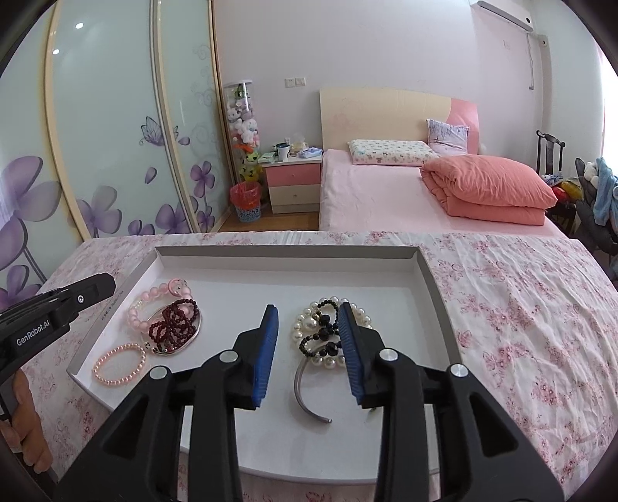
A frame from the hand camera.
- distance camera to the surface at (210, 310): 22.4 centimetres.
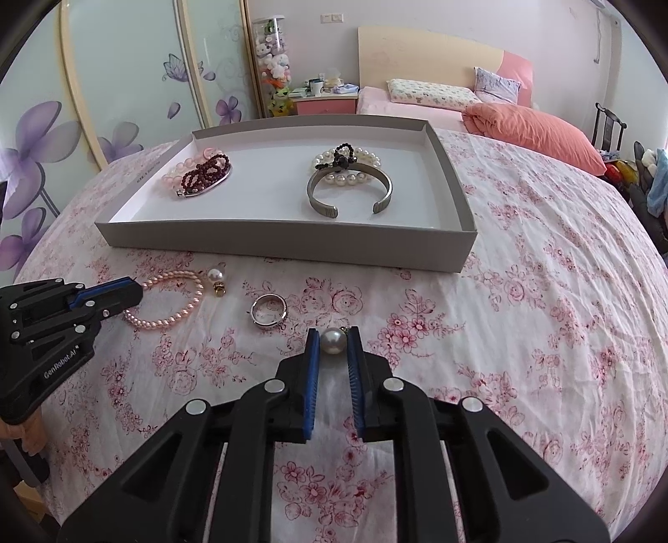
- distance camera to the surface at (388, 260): 15.1 centimetres.
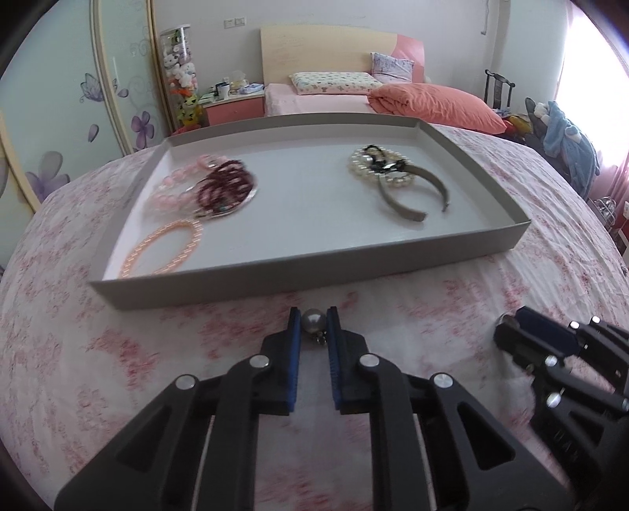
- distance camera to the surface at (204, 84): 149.2 centimetres.
